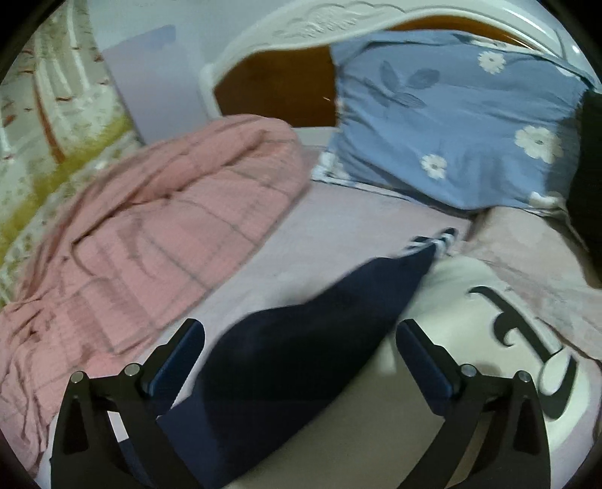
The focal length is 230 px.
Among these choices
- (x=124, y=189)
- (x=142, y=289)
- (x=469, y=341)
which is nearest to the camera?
(x=469, y=341)

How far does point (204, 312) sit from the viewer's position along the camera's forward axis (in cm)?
34.4

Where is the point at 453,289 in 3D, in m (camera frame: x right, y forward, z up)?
(0.101, 0.127, -0.023)

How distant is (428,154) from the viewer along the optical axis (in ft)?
1.14

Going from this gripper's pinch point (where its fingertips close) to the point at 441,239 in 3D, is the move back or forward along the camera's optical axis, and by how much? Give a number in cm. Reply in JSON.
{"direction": "forward", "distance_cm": 4.5}

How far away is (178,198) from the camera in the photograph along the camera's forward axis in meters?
0.43

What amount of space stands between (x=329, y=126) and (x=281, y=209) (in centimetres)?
38.3

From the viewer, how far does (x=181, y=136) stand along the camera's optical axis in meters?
0.45

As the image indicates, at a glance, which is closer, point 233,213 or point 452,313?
point 452,313

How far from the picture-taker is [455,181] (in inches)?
12.35

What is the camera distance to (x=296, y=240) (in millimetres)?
411

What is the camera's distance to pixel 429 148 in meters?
0.35

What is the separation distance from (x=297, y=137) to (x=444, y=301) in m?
0.44

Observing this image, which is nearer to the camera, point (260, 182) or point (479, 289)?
point (479, 289)

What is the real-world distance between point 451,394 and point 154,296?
40.7 centimetres

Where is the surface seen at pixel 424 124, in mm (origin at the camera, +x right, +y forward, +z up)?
(235, 345, 246)

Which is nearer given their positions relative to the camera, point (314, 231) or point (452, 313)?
point (452, 313)

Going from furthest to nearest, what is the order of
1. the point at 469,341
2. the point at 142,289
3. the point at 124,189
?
the point at 124,189 > the point at 142,289 > the point at 469,341

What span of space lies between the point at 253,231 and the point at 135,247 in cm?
23.1

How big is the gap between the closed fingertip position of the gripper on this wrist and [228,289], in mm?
267

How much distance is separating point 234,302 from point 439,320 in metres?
0.30

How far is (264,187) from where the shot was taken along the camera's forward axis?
434mm

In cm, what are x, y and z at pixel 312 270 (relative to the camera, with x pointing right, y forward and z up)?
(1.9, 35.8, -2.6)

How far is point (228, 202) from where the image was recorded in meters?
0.41

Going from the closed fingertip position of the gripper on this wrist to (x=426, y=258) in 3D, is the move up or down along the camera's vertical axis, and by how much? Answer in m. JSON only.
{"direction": "up", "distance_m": 0.033}

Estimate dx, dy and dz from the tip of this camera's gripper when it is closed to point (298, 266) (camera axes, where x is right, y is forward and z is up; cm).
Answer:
(-0.5, 24.1, 1.7)

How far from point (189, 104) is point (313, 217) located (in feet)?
3.08
